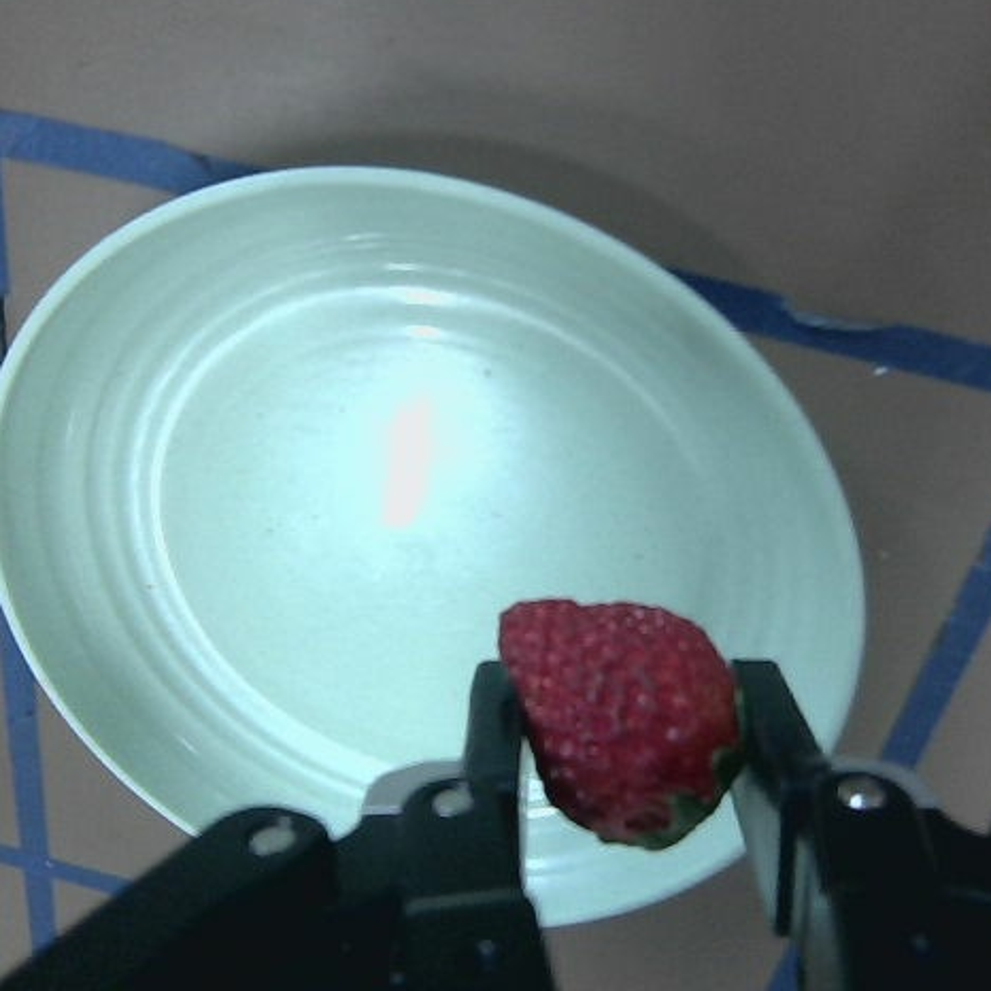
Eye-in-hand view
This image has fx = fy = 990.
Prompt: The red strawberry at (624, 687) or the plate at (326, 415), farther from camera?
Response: The plate.

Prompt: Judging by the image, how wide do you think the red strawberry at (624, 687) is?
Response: 3 centimetres.

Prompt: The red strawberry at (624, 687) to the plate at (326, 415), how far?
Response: 12 centimetres.

